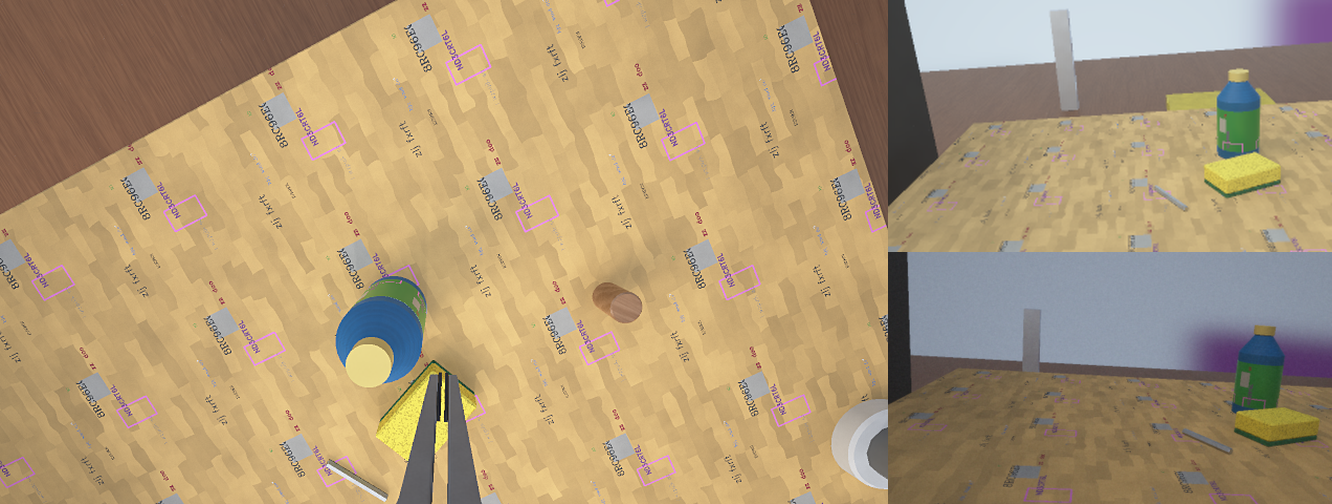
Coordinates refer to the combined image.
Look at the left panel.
Side of the sponge seen at x=409, y=409 with respect to the end effector: left or right?
left
What about the driver bit seen at x=357, y=481, within 6in of the jaw tips? Write 1 for yes and 0 for no.
0
how far do the fingers have to go forward to get to the bottle seen at x=383, y=332
Answer in inches.
5.4in
What side-to-side motion aligns the claw with the bottle seen at x=383, y=332 (inches)?
1.8in left
For the cylinder seen at x=617, y=302, what's the left/right correction for the gripper (inches)?
6.0in right
How far is the cylinder seen at x=617, y=302 in front of your fingers, counting only the gripper's forward direction (inches)?
8.4in
distance from camera to the sponge seen at x=409, y=409 (inches)?
14.5in
